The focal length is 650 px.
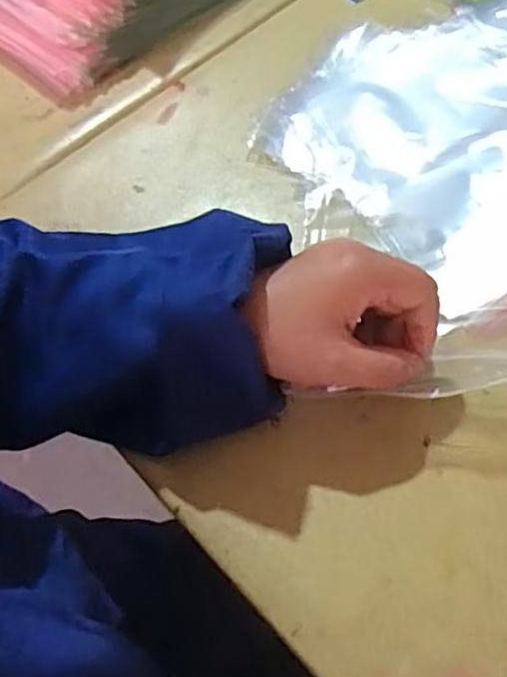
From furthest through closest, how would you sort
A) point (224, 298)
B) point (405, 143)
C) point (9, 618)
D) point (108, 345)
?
point (405, 143) > point (108, 345) > point (224, 298) > point (9, 618)

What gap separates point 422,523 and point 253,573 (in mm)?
92

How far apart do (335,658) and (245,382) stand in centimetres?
13.6

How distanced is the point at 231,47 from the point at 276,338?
34.6 centimetres

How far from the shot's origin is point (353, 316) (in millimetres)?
342

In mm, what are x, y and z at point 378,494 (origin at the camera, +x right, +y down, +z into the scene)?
(68, 83, 363)

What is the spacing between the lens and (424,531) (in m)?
0.352

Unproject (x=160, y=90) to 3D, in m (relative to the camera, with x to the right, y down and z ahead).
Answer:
(-0.083, -0.220, 0.552)

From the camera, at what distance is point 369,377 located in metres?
0.342

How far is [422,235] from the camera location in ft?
1.423

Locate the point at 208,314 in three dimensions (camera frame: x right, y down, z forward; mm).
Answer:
(-22, -13, 318)

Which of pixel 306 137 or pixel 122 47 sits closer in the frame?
pixel 306 137

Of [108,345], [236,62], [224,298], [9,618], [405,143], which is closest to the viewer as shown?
[9,618]

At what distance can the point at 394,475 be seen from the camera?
1.204ft

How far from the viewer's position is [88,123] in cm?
53.9

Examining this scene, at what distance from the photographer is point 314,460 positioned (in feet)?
1.231

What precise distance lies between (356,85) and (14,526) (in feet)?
1.343

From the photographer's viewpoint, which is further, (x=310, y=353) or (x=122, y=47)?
(x=122, y=47)

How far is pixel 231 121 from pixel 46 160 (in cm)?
15.8

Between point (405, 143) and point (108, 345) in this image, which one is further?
point (405, 143)

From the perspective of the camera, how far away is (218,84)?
0.539 m

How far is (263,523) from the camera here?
14.30 inches

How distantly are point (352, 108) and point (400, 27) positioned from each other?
0.107m
